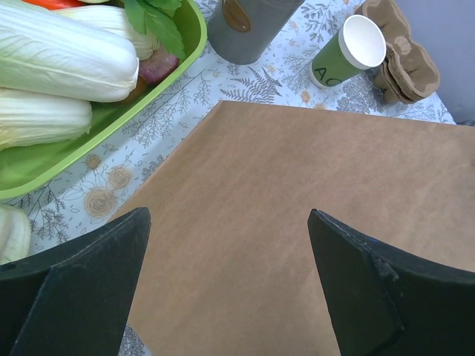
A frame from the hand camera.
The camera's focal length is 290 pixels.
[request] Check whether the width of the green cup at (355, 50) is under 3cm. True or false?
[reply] false
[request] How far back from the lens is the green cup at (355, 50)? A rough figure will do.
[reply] Somewhere near 45cm.
